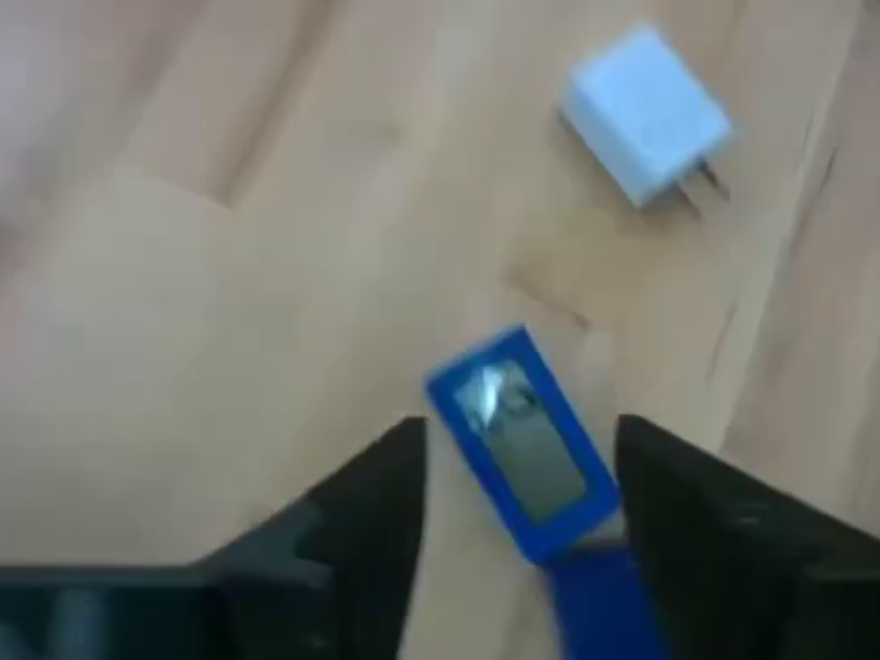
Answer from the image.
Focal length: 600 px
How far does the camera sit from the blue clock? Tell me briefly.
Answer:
Roughly 7 inches from the viewpoint.
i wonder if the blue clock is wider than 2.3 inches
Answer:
no
